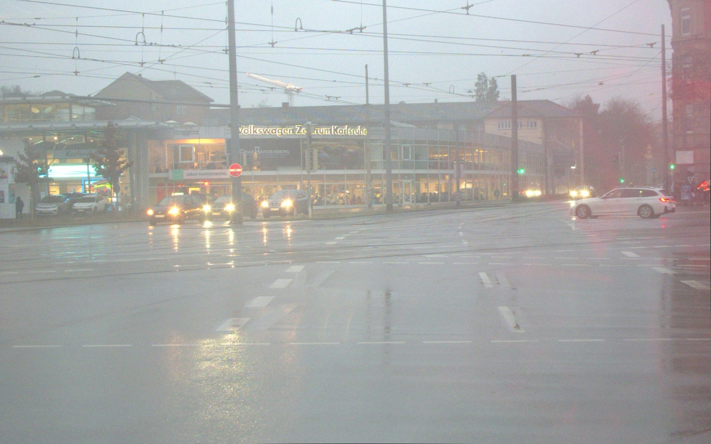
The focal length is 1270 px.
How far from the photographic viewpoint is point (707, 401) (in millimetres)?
9429

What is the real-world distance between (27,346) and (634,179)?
53649 mm

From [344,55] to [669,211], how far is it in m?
16.0

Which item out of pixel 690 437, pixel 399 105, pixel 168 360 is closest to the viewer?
pixel 690 437

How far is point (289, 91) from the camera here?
5712cm

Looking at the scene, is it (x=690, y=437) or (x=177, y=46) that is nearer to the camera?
(x=690, y=437)

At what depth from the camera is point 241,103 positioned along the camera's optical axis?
57.0m

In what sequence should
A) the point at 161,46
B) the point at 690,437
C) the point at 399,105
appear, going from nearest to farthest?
the point at 690,437
the point at 161,46
the point at 399,105

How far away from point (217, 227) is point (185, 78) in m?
6.76

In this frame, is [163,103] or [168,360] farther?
[163,103]

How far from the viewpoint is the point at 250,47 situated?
186 feet

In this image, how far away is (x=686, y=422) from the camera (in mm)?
8588

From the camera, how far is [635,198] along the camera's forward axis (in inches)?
2239

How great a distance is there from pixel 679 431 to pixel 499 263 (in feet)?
55.5

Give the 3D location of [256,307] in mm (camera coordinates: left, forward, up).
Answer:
(4341, 57103, -4036)

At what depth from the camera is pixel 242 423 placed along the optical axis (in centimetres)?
848

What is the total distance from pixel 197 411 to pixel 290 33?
4853 cm

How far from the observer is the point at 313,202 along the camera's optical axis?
57.4m

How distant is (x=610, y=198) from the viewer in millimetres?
57544

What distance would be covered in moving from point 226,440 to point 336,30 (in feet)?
164

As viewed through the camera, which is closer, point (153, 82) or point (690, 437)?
point (690, 437)

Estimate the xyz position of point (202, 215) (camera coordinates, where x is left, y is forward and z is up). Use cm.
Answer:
(678, 5704, 7)

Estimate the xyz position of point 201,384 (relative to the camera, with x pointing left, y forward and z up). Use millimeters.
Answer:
(1226, 10281, -1348)
